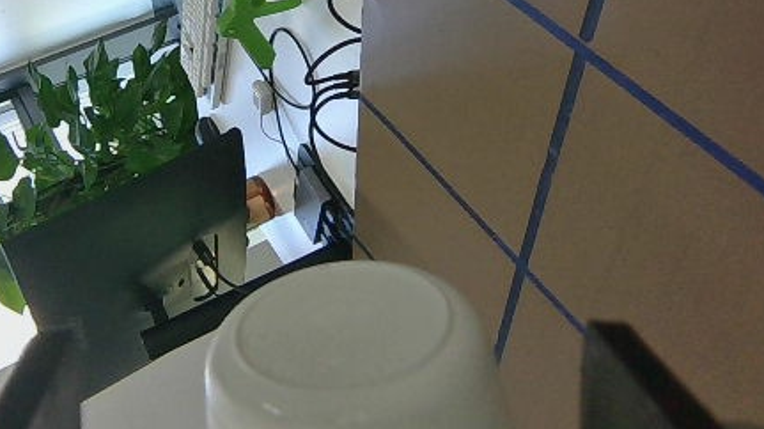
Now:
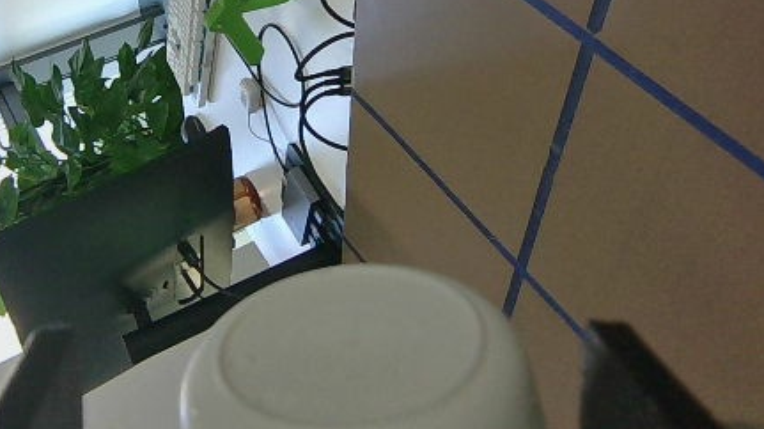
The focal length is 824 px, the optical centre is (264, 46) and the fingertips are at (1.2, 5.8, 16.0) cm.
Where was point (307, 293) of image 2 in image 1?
[307, 285]
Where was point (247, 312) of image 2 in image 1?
[257, 301]
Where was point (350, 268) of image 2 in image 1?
[346, 264]
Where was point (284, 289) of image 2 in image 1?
[287, 282]
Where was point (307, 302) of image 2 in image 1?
[308, 292]
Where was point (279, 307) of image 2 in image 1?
[284, 297]
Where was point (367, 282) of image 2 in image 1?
[358, 276]
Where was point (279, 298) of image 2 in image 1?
[283, 290]
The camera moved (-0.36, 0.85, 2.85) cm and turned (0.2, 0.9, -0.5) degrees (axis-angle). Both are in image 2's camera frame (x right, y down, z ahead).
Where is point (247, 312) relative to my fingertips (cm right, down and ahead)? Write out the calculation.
In image 1: (257, 301)
Lens distortion: small
Without the rotation = (257, 301) rotated by (-0.2, -0.9, 0.5) degrees = (242, 304)
Shift in y = 304 − 312 = -8 px, too small to triangulate
Depth ≈ 14.3 cm
Right of the camera = (x − centre x) × depth / focal length = (247 − 264) × 14.3 / 824 = -0.3 cm
Down from the camera = (y − centre y) × depth / focal length = (312 − 46) × 14.3 / 824 = 4.6 cm
Offset = (right, down, depth) − fingertips = (-0.3, 4.6, 14.3) − (1.2, 5.8, 16.0) = (-1.5, -1.2, -1.7) cm
Would the fingertips close on that exact spot? maybe
